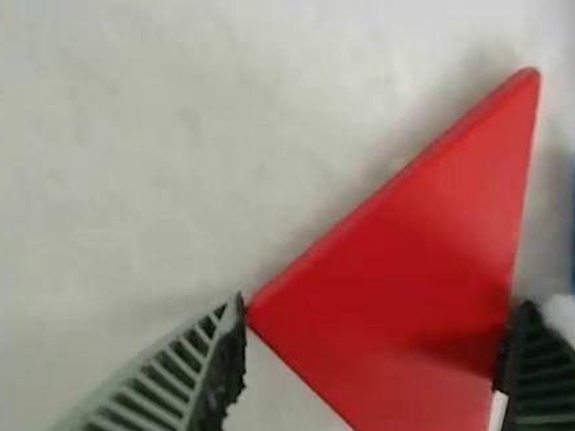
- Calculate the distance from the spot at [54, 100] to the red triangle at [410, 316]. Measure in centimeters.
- approx. 7.9 centimeters
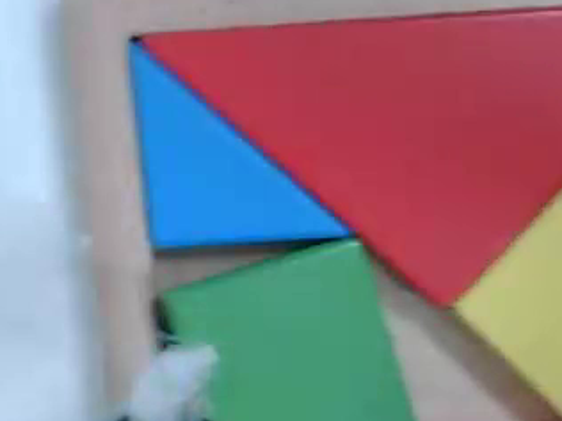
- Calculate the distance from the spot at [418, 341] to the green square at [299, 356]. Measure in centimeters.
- approx. 2.5 centimeters
